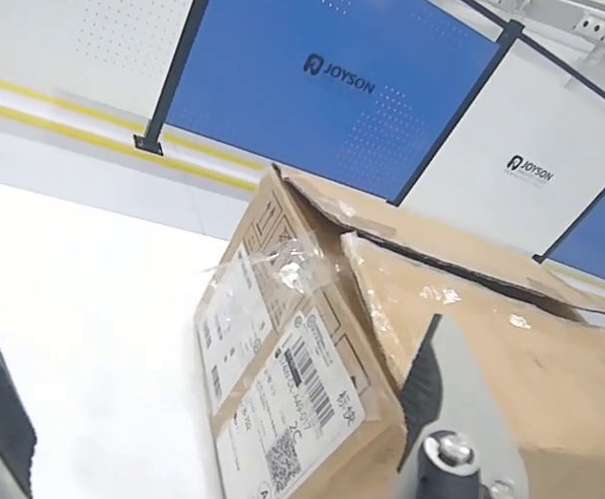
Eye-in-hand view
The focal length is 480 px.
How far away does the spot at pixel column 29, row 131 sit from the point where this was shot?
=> Approximately 178.0 centimetres.
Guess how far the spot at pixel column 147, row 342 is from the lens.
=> It's about 37.8 centimetres away.
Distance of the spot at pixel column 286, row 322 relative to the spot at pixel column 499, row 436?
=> Close to 19.7 centimetres.
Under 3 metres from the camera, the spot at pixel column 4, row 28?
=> Yes
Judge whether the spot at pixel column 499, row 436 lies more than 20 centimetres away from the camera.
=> No
